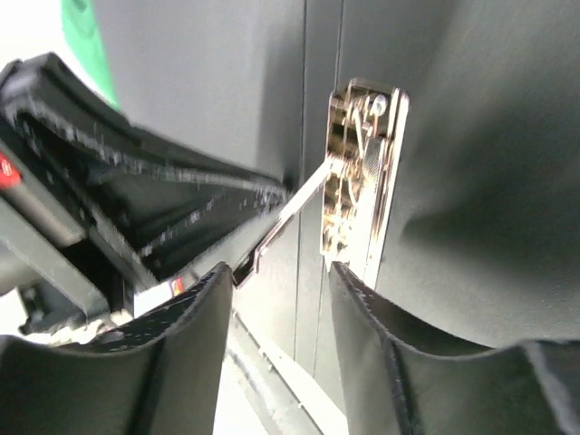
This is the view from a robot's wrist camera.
Is the surface at (53, 42) nearer to the point the photo was taken from than the clip at (362, 172)? Format: JSON

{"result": false}

Is the surface at (573, 149) nearer to the point the photo was taken from than the surface at (450, 321)? Format: JSON

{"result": true}

Is the surface at (181, 182) nearer to the point the photo was taken from than the surface at (385, 186)? Format: JSON

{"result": false}

distance from camera to the surface at (439, 123)? Give it in centimeters. Format: JSON

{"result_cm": 11.1}

Estimate how far from the lens the surface at (425, 190) is. Give it in centimeters. Format: JSON

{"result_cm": 12.3}

